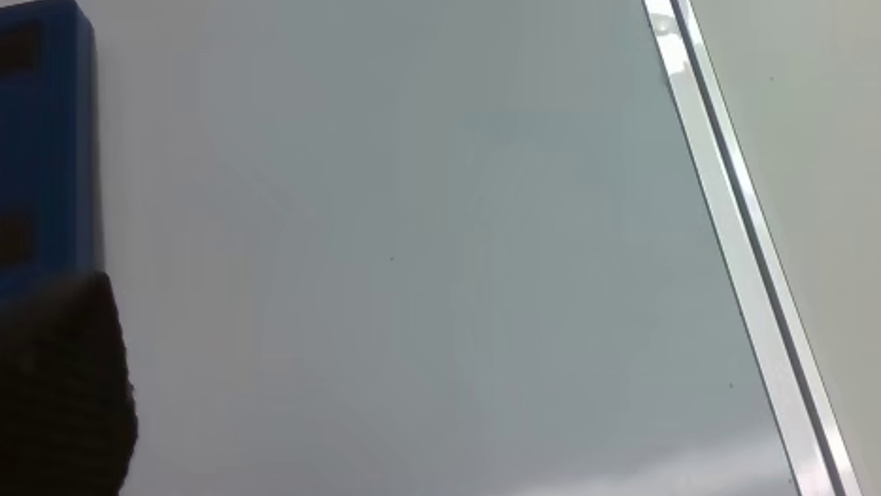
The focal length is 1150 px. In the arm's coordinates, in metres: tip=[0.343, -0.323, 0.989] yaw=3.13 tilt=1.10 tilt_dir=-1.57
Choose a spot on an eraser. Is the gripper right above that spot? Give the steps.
Eraser: pixel (29, 127)
Going straight down, the gripper lands: below the image
Gap right in the image: about -0.179 m
Gap up in the image: about 0.183 m
Image right, in the arm's axes = (cos(yaw), sin(yaw)) = (cos(3.13), sin(3.13)) = (-1.000, 0.012)
Image up, in the arm's axes = (-sin(yaw), cos(yaw)) = (-0.012, -1.000)
Move = gap right * image right + gap up * image up = -0.179 * (-1.000, 0.012) + 0.183 * (-0.012, -1.000) = (0.177, -0.185) m
Goal = tip + move = (0.343, -0.323) + (0.177, -0.185) = (0.520, -0.508) m
Length of the move = sqrt(0.177^2 + (-0.185)^2) = 0.256 m
Lined up (within 0.02 m)? 0.256 >= 0.02, so no
